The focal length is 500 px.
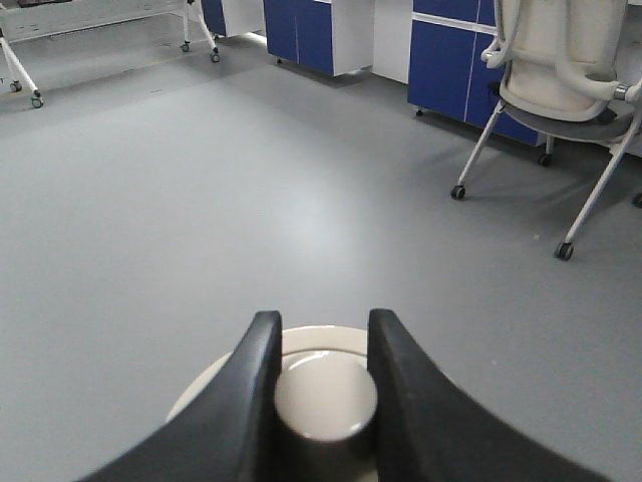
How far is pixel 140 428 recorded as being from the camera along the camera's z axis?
119.6 cm

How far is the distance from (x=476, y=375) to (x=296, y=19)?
2719 mm

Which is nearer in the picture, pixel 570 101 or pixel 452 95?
pixel 570 101

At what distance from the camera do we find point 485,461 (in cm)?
6.5

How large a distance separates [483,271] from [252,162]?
48.46 inches

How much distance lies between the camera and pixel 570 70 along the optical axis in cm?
146.8

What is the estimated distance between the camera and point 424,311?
4.840 feet

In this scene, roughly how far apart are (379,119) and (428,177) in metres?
0.712

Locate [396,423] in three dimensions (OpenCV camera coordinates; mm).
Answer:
(12, 33, 81)

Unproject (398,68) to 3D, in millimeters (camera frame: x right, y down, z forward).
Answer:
(485, -979, 3123)

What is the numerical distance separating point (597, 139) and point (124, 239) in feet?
5.484

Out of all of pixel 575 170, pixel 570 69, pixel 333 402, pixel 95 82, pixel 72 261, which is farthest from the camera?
pixel 95 82

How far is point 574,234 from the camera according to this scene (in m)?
1.658

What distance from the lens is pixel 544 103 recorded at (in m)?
1.623

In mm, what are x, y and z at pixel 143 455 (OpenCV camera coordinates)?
(-24, 31, 67)

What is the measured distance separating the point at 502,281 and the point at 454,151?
976mm

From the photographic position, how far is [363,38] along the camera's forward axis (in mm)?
3201

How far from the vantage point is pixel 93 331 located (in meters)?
1.473

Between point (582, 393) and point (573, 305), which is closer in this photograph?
point (582, 393)

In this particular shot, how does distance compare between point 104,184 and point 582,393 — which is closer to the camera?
point 582,393

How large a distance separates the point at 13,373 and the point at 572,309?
158.3 cm

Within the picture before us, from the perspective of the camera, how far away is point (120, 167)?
2404mm

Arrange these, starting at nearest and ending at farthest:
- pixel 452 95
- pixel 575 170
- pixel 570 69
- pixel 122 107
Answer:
pixel 570 69 < pixel 575 170 < pixel 452 95 < pixel 122 107
